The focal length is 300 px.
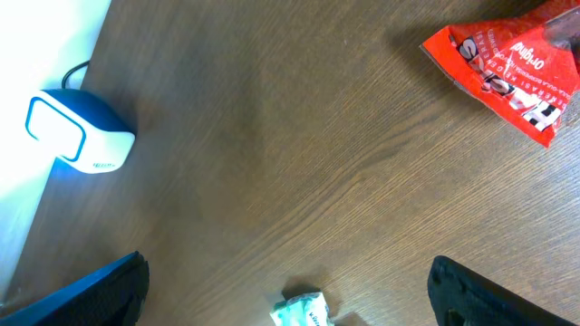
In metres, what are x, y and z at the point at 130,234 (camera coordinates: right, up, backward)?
(-0.279, -0.130, -0.522)

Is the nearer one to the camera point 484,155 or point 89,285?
point 89,285

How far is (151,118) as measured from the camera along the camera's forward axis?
0.434m

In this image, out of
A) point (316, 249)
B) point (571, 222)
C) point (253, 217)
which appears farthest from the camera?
point (253, 217)

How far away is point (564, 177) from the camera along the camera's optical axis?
0.244m

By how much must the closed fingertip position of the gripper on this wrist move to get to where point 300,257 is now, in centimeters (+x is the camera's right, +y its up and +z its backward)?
(1.7, -8.7, -28.1)

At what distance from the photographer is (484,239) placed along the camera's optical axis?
28.0 centimetres

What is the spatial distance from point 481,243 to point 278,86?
0.862 ft

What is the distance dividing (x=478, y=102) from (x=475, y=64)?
0.174ft

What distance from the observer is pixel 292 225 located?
0.370 m

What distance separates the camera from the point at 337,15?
29.1 centimetres

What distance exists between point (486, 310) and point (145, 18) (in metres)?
0.468

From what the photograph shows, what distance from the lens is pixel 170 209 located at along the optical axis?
18.17 inches

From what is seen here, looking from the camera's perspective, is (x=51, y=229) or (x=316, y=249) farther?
(x=51, y=229)

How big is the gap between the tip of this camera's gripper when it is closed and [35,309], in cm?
6.2

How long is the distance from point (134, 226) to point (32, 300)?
550 mm

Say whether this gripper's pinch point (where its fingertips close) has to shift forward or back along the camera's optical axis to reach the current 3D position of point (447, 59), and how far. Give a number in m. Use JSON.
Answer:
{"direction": "forward", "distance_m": 0.127}

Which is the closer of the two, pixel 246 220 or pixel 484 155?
pixel 484 155

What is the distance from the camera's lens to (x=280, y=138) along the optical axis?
0.349m

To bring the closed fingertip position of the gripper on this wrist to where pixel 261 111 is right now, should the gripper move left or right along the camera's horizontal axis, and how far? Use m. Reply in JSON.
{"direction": "left", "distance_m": 0.031}

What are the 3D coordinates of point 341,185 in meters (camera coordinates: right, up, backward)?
(0.060, -0.026, -0.329)

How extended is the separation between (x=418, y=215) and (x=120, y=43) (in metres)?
0.459

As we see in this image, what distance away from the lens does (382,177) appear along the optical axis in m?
0.308

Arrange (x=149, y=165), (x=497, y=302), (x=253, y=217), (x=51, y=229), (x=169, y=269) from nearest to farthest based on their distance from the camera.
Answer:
1. (x=497, y=302)
2. (x=253, y=217)
3. (x=149, y=165)
4. (x=169, y=269)
5. (x=51, y=229)

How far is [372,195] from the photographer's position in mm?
316

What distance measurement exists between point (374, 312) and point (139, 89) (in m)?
0.441

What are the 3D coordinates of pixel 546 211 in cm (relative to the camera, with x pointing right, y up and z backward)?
(22.6, -4.3, -25.4)
